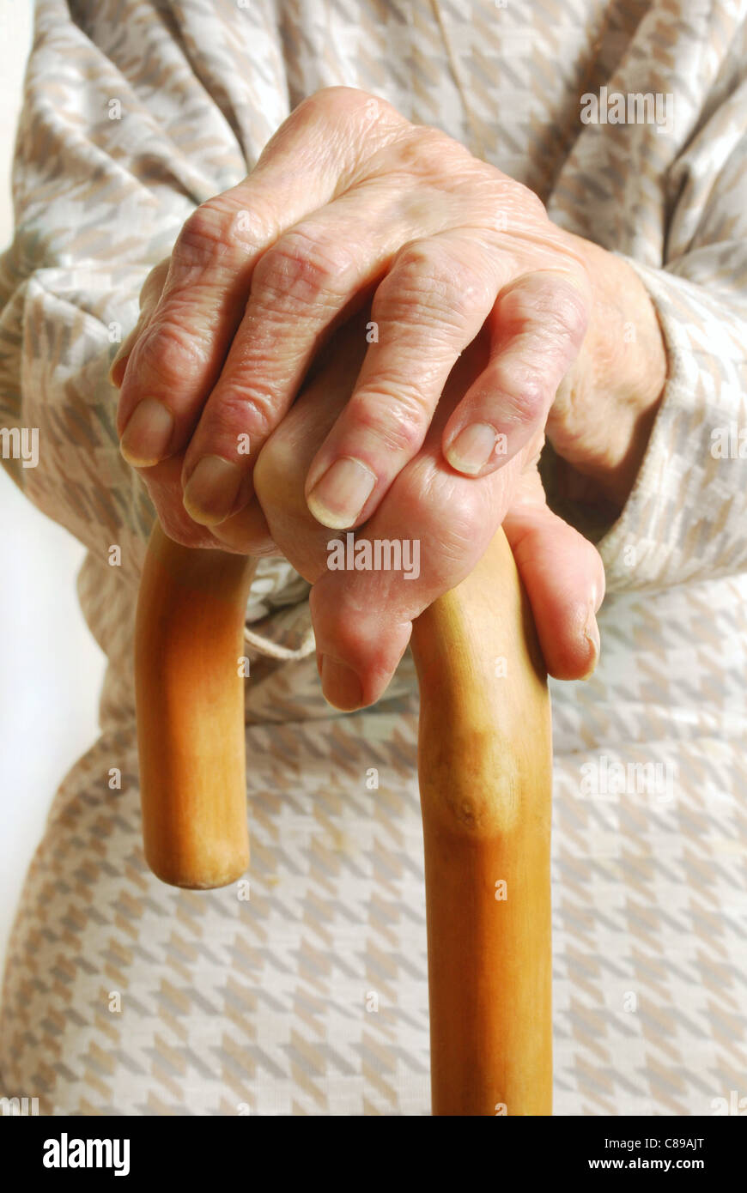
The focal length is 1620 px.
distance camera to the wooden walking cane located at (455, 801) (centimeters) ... 33.9
